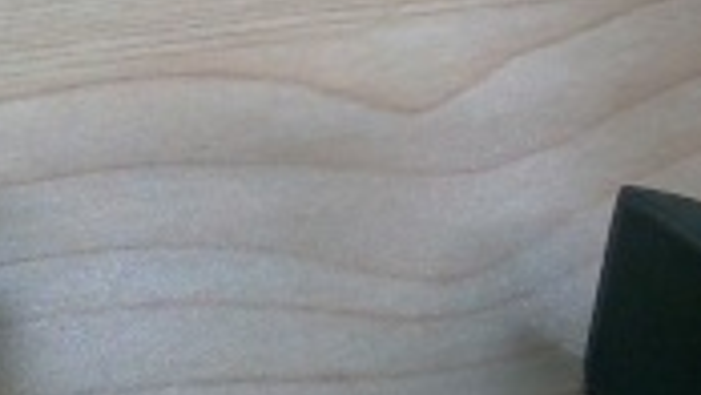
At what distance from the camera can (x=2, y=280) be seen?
0.330 feet

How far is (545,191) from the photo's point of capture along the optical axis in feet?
0.390

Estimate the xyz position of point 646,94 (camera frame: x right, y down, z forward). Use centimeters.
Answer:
(4.0, -1.4, 12.9)

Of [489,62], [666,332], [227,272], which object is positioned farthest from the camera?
[489,62]

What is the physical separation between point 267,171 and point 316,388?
0.096 feet

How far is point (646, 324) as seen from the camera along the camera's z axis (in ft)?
0.289

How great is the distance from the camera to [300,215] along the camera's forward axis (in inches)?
4.39

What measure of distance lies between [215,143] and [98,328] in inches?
1.16

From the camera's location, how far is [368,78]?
0.123 m

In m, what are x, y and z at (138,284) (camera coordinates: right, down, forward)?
(-0.026, 0.011, 0.103)

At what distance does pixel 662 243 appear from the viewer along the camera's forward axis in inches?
3.36

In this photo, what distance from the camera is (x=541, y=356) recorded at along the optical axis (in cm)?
10.8

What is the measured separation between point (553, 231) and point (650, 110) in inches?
0.97

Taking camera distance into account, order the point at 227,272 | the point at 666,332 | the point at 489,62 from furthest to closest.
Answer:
the point at 489,62 > the point at 227,272 > the point at 666,332

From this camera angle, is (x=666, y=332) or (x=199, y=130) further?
(x=199, y=130)

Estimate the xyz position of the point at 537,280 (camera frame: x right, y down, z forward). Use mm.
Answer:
(22, 10, 112)

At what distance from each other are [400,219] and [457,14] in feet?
0.116

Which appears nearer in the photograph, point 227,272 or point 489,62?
point 227,272

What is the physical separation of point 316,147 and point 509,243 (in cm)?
2.7

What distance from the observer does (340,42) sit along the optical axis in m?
0.125

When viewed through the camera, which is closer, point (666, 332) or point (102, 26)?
point (666, 332)

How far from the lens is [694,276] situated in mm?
82
